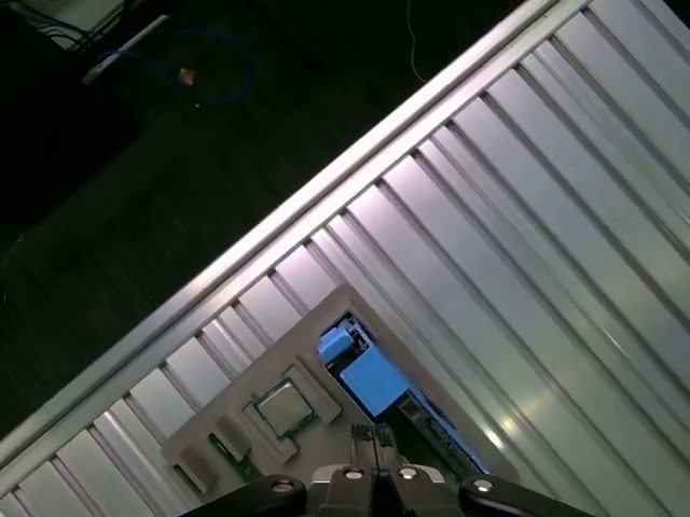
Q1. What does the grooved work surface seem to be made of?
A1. It seems to be made of shiny silver metal, probably aluminium.

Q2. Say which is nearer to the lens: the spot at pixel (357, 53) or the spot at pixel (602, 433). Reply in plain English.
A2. Closer: the spot at pixel (602, 433)

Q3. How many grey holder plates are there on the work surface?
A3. Just one

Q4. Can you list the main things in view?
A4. A grooved metal table, a grey holder plate, a square chip, a blue part, a green board, a black gripper and some cables

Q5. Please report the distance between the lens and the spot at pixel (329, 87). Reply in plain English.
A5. I'd estimate 117.2 cm.

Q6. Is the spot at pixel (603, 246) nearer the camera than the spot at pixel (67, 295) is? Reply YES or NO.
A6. YES

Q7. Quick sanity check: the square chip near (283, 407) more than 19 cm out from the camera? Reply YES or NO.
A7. YES

